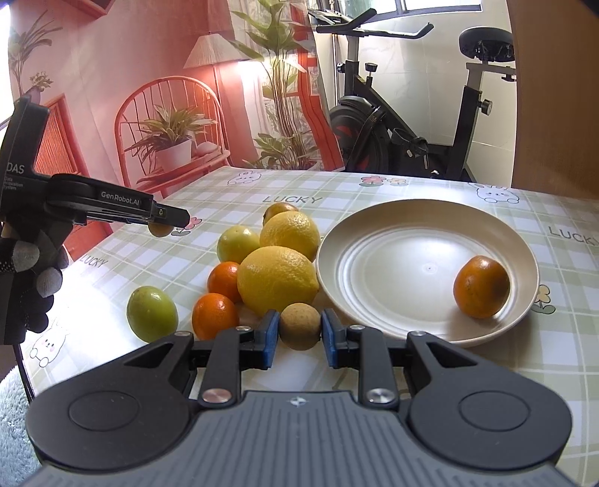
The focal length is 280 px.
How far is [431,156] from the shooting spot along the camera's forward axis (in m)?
0.974

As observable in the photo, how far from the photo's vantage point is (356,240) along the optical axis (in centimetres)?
27.4

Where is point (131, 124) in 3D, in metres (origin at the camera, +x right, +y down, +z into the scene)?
(-0.545, -0.399, 0.735)

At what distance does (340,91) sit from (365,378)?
4.747 feet

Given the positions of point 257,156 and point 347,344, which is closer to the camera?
point 347,344

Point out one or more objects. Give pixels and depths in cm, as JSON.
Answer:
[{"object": "paler brown fruit", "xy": [300, 325], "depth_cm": 12.0}, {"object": "big lemon", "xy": [279, 279], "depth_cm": 19.1}, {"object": "pink printed backdrop", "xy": [123, 75], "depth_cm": 65.1}, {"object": "plate", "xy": [374, 231], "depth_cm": 28.4}]

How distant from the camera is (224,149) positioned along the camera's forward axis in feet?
3.298

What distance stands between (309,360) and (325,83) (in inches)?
55.06

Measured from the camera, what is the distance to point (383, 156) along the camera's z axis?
1157mm

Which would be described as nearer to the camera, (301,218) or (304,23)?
(301,218)

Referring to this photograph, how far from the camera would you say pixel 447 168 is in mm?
929

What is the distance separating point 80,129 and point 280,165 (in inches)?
31.79

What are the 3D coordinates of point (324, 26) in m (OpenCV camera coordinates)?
(0.105, -0.826, 0.805)

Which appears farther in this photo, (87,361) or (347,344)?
(87,361)

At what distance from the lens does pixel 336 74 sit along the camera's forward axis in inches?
47.51

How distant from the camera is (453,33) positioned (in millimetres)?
811

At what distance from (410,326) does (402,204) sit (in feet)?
0.507

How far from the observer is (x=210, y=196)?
1.615ft
